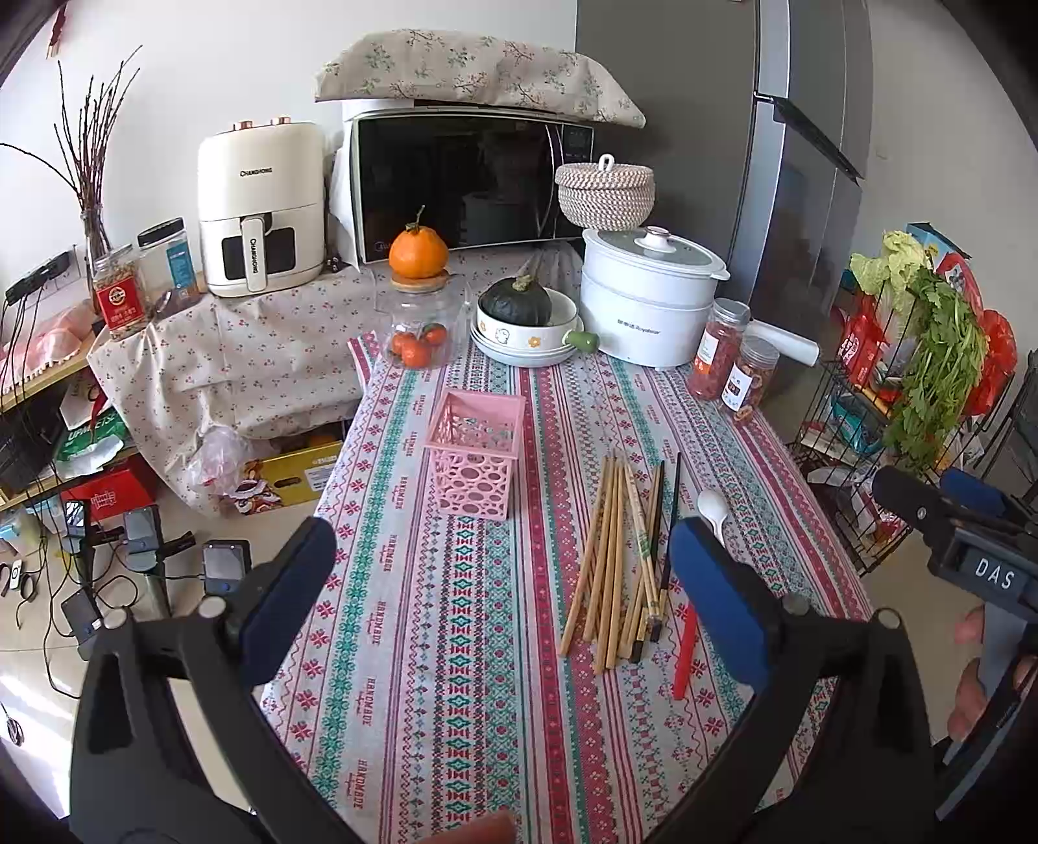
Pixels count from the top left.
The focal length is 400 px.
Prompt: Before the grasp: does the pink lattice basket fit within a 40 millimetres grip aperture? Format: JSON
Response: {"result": false}

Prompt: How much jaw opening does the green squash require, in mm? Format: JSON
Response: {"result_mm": 99}

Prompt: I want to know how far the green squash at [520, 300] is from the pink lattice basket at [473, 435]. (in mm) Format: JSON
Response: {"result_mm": 234}

